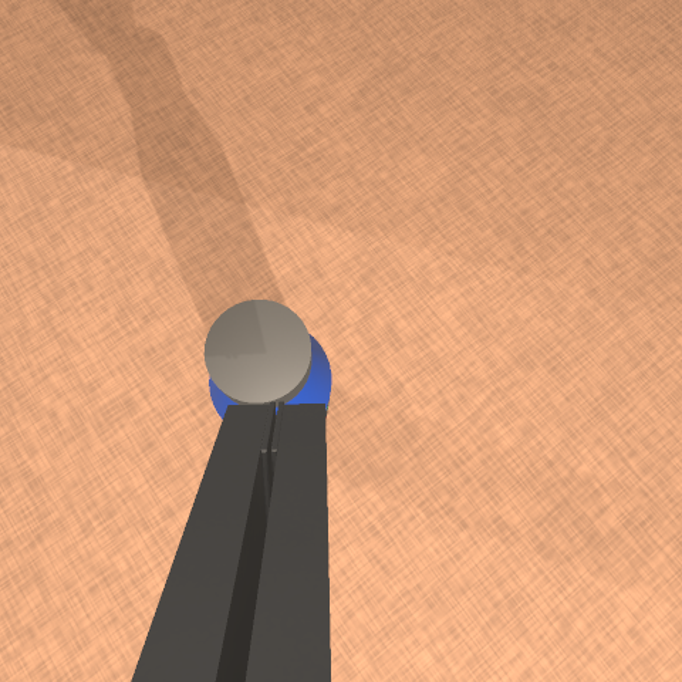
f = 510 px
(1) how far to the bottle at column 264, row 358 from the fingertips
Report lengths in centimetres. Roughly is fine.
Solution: 4
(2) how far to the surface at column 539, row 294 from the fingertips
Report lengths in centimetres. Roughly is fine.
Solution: 23
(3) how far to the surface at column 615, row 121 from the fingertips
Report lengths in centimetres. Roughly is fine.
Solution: 33
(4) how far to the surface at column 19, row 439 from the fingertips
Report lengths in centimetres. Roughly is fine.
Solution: 22
